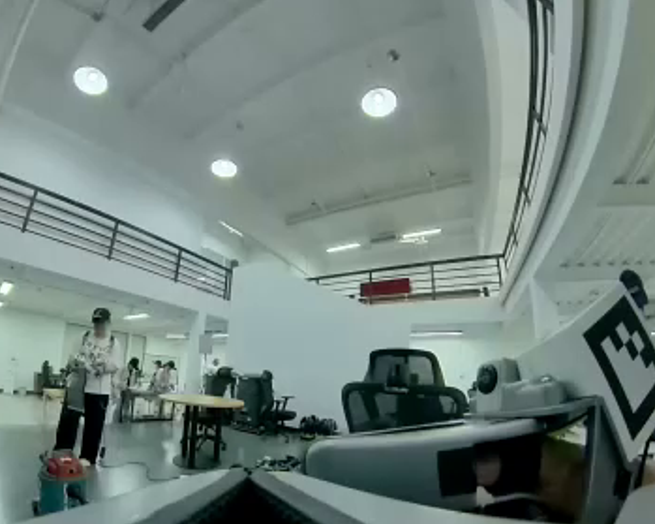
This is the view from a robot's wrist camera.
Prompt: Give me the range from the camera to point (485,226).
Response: Roughly 337.8 in from the viewpoint.

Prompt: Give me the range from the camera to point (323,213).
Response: Roughly 372.0 in from the viewpoint.

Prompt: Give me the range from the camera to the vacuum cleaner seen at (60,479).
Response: Roughly 32.3 in from the viewpoint.

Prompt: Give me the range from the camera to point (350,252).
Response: Roughly 440.7 in from the viewpoint.

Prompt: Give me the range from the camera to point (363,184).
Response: Roughly 333.0 in from the viewpoint.

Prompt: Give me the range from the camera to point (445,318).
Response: Roughly 250.4 in from the viewpoint.

